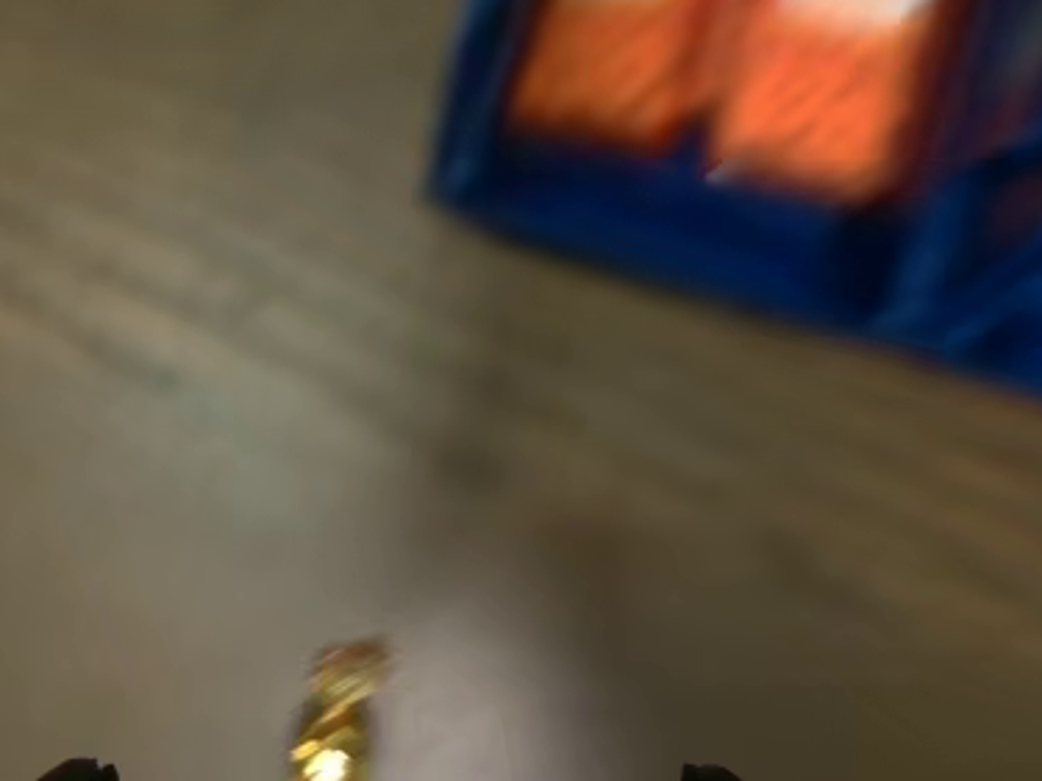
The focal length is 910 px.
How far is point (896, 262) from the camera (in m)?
0.18
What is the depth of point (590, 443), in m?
0.22
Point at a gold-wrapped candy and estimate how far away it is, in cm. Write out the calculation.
Pixel: (334, 740)
Edge pixels: (293, 746), (367, 770)
Size in pixels = sqrt((367 - 293)^2 + (770 - 746)^2) = 78 px
Actual size: about 1.9 cm
Distance from the camera = focal length * actual size / size in pixels = 910 * 1.9 / 78 = 22.2 cm
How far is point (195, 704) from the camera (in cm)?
23.2
